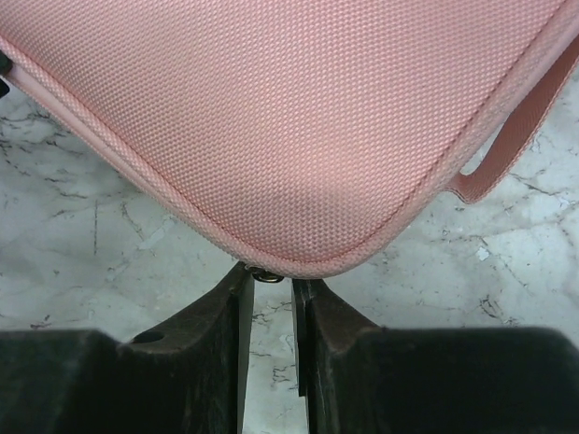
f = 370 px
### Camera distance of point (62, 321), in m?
0.217 metres

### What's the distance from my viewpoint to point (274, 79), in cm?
11.2 centimetres

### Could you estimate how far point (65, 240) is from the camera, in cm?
21.8 centimetres

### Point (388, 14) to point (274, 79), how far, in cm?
3.8 centimetres

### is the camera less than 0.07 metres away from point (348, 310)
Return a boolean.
false

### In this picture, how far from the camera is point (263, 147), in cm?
11.2 centimetres

